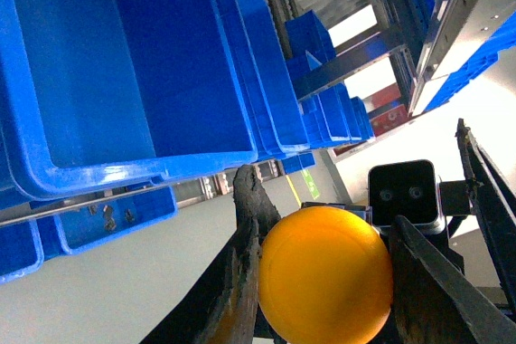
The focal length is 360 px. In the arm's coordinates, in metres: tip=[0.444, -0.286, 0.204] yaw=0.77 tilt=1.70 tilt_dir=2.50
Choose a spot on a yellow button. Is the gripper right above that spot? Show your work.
Yellow button: at (325, 281)
Going straight down, the gripper lands at: (319, 223)
Gap right in the picture ≈ 0.006 m
Gap up in the picture ≈ -0.017 m
Picture right, in the arm's axes = (cos(yaw), sin(yaw)) = (cos(0.77), sin(0.77)) = (0.718, 0.696)
Picture up, in the arm's axes = (-sin(yaw), cos(yaw)) = (-0.696, 0.718)
Move = gap right · picture right + gap up · picture up = 0.006 · (0.718, 0.696) + (-0.017) · (-0.696, 0.718) = (0.016, -0.008) m
Goal = tip + move = (0.444, -0.286) + (0.016, -0.008) = (0.460, -0.294) m
Distance to move = √(0.016² + (-0.008)²) = 0.018 m
Lined up (within 0.02 m)? 0.018 < 0.02, so yes
